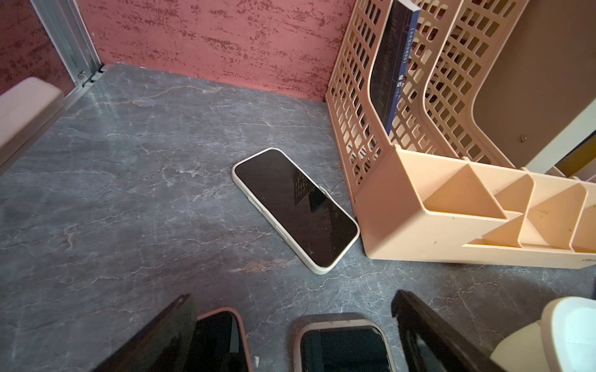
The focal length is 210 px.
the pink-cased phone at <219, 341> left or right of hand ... left
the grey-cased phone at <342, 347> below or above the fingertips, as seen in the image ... below
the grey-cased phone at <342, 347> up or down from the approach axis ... down
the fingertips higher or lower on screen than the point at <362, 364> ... higher
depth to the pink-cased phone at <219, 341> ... 6 inches
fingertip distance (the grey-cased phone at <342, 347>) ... 4 inches
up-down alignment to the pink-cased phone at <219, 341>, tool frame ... down by 3 inches
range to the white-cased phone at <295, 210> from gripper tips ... 5 inches
